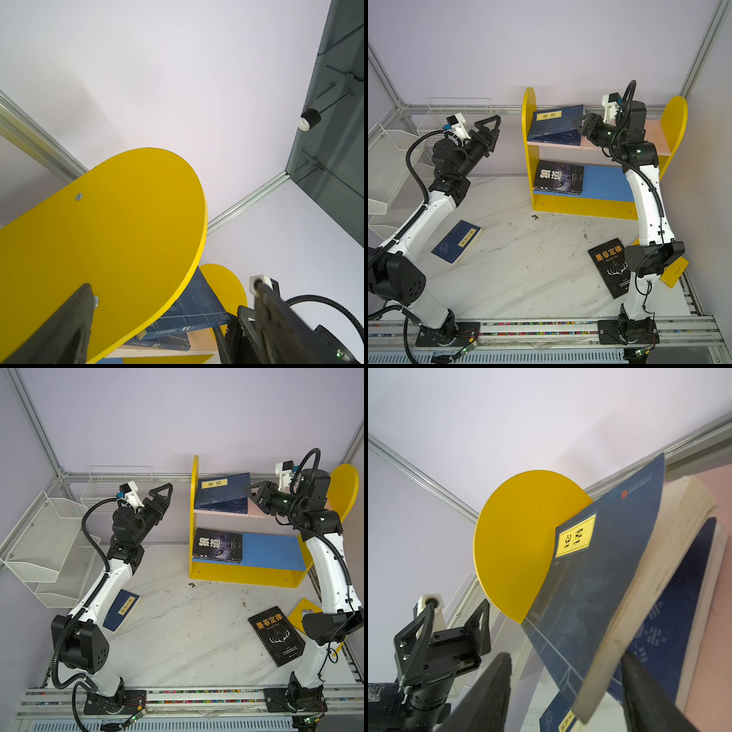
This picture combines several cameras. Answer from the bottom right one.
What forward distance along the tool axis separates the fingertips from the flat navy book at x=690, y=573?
5.7 centimeters or so.
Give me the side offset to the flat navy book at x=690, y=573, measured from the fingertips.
Estimate: 9.2 centimeters right.
